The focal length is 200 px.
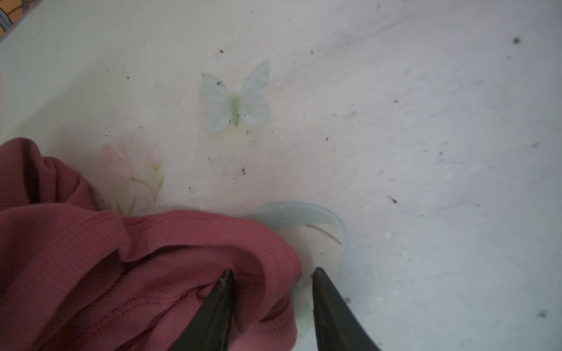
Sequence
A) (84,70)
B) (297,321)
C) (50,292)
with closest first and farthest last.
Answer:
(50,292) → (297,321) → (84,70)

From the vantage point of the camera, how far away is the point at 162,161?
12.2cm

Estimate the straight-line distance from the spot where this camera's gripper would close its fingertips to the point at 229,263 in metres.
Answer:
0.023

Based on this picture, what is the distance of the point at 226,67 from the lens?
108 mm

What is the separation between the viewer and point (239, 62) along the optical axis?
105 millimetres

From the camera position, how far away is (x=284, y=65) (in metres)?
0.099

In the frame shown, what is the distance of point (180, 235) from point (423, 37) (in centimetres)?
14.2

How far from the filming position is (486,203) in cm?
8.0

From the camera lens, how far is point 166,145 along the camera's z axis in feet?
0.396

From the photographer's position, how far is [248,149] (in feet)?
0.350

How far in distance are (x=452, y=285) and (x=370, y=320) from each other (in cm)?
3.8

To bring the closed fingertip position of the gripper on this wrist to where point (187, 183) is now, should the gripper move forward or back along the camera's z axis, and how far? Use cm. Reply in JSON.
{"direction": "forward", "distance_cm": 2.4}

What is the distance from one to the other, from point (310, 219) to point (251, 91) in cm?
7.0

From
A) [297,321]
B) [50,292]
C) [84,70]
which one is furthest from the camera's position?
[84,70]

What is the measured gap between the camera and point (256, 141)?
0.105 m

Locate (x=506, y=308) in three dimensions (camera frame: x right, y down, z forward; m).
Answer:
(0.094, 0.053, 0.080)

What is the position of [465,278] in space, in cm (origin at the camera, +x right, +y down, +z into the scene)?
(8.1, 4.3, 8.3)

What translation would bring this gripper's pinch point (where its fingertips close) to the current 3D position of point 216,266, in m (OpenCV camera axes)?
(-0.029, -0.004, 0.008)

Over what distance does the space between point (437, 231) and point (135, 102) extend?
0.579 ft

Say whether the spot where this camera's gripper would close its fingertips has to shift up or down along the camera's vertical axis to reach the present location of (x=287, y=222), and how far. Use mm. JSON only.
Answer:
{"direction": "up", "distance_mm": 25}

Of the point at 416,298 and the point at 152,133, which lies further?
the point at 152,133

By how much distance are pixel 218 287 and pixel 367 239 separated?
6.9cm

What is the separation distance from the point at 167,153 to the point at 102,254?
0.057 meters

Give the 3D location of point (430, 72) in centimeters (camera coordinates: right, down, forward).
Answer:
(6.6, -3.8, 8.3)

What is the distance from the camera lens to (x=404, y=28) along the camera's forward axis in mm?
85

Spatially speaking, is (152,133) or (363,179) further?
(152,133)

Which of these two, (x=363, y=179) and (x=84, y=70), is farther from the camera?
(x=84, y=70)
